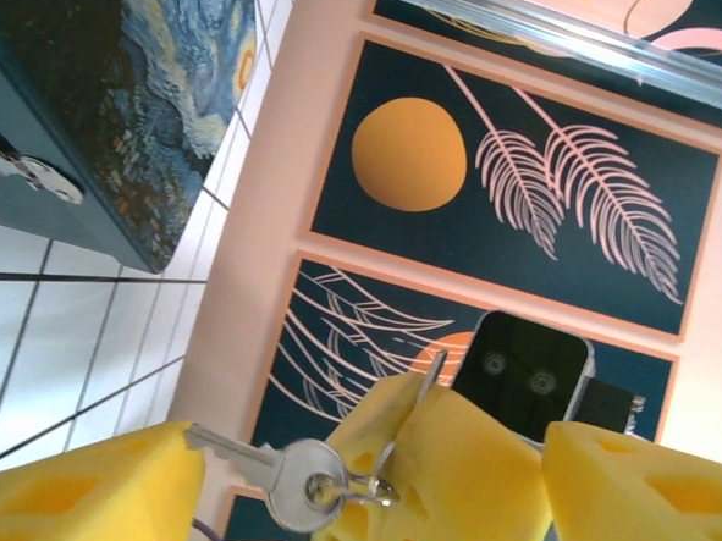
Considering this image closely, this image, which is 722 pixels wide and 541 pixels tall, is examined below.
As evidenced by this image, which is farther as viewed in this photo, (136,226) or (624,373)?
(624,373)

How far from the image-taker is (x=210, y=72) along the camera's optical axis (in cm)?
18.9

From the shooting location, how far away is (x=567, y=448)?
0.083 metres

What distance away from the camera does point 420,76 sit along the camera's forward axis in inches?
29.19

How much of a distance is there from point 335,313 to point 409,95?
35.1 centimetres

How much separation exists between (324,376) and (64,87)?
0.638 meters

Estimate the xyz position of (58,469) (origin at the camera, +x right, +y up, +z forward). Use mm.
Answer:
(-46, -30, 73)

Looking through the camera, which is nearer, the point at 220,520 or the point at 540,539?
the point at 540,539

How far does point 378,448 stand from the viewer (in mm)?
89

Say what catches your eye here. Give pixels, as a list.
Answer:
- keys (298,480)

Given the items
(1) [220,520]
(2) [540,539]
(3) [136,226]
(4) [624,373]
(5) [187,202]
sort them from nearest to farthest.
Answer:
1. (2) [540,539]
2. (3) [136,226]
3. (5) [187,202]
4. (1) [220,520]
5. (4) [624,373]

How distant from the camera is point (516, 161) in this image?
2.464ft

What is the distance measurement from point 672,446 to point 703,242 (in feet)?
1.086

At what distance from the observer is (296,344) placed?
707 millimetres

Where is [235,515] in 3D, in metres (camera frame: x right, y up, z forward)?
(-0.179, -0.350, 0.687)

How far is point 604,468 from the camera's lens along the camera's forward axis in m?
0.072

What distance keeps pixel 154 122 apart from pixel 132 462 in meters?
0.113

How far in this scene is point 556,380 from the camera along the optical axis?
0.172m
